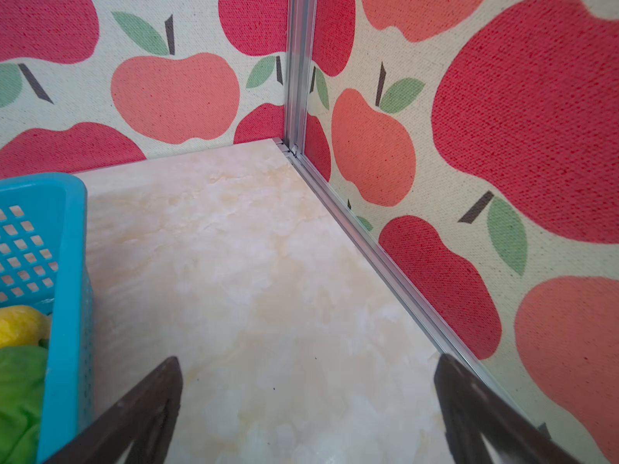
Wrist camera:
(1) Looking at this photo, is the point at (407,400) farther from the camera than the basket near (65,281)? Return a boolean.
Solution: true
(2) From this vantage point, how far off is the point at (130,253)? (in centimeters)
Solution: roughly 28.8 centimeters
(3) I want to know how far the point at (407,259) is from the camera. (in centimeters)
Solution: roughly 36.2 centimeters
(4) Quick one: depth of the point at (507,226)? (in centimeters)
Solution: roughly 23.7 centimeters
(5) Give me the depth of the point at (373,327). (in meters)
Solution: roughly 0.268 meters
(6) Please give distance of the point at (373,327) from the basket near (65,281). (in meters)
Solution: roughly 0.247 meters
